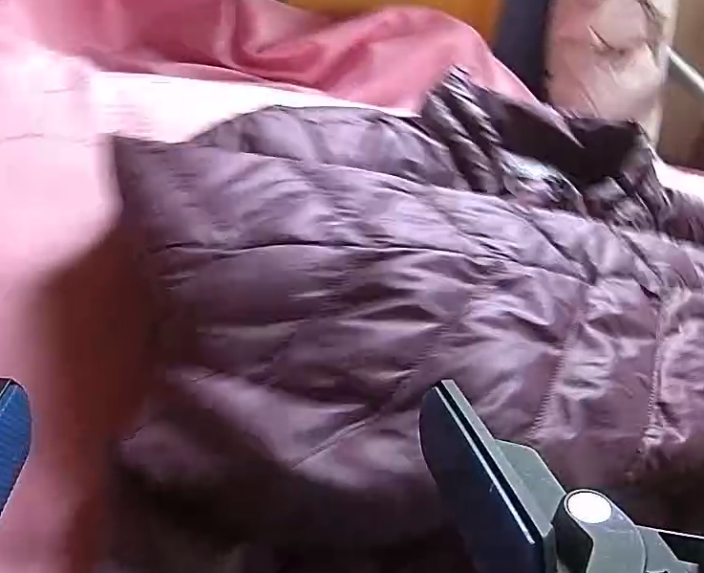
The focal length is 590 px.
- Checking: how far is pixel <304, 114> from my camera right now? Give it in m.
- 0.309 metres
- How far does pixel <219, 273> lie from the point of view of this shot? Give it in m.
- 0.204 metres
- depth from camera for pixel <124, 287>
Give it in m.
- 0.233 metres
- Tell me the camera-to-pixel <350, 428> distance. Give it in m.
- 0.180 metres
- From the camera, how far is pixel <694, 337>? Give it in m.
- 0.251 metres
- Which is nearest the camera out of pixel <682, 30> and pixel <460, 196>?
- Pixel <460, 196>
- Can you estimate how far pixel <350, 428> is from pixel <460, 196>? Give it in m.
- 0.130 metres
